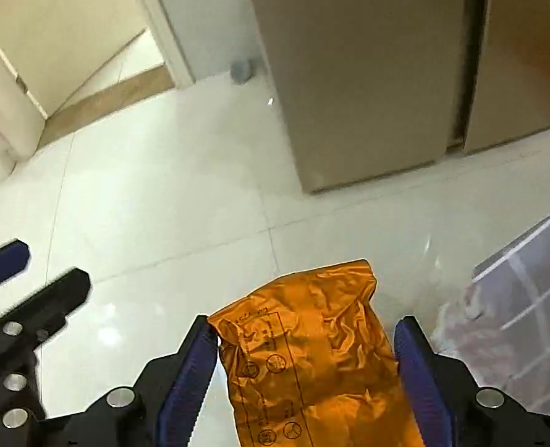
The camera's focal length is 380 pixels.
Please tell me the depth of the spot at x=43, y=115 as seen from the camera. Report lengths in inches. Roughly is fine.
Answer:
67 inches.
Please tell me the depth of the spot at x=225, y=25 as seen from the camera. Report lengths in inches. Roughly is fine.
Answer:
51 inches.
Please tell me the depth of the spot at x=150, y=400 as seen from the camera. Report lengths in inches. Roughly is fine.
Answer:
3 inches.
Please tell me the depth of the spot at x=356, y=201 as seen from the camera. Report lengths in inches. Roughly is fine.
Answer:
39 inches.
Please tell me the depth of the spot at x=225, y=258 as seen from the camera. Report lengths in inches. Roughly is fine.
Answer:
39 inches.
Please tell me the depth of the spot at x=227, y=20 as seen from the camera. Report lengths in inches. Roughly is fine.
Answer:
51 inches.
